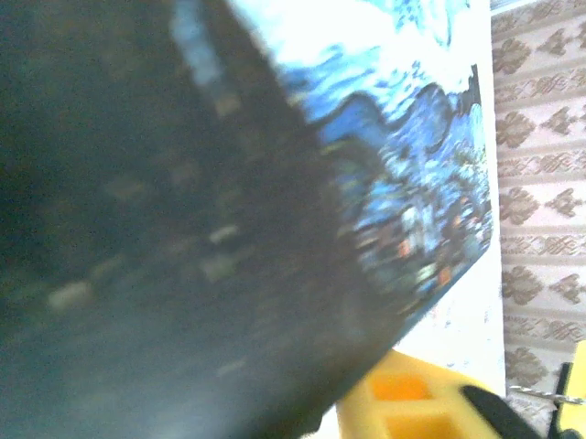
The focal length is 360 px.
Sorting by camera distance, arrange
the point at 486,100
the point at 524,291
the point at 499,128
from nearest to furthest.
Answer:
the point at 486,100 < the point at 524,291 < the point at 499,128

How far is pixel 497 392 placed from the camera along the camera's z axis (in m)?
0.062

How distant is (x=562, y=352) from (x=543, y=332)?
1.48 inches

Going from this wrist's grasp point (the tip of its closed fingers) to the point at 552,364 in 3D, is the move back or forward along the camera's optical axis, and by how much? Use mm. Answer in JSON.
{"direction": "forward", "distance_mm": 488}

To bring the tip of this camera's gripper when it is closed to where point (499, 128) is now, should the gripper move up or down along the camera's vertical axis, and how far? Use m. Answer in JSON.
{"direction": "up", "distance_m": 0.206}

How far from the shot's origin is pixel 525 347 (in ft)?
1.990

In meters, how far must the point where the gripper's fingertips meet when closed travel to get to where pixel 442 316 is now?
0.279

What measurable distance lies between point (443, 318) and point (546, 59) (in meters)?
0.568

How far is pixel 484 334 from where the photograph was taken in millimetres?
479

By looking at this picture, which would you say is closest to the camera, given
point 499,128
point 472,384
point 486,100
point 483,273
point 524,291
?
point 472,384

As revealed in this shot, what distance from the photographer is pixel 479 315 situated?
0.453 meters

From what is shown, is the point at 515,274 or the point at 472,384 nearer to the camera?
the point at 472,384

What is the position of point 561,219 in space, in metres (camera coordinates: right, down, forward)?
(0.446, 0.000, 0.593)

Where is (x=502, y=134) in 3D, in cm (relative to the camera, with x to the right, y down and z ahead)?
(38.5, -15.9, 66.0)

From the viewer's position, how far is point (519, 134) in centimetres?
64.2

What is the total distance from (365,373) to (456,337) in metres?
0.351

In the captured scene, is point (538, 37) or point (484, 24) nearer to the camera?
point (484, 24)

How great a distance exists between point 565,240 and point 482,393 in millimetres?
670

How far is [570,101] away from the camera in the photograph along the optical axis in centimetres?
60.0

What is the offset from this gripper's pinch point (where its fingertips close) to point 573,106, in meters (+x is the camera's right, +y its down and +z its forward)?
(0.468, -0.227, 0.504)

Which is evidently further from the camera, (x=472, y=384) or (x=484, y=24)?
(x=484, y=24)

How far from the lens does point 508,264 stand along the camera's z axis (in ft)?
2.079

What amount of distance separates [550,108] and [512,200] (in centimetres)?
17.1

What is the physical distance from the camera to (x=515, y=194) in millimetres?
639

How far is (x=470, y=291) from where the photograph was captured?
0.418 meters

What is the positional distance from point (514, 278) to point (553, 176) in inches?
7.44

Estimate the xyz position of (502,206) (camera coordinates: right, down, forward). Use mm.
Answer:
(378, -25, 649)
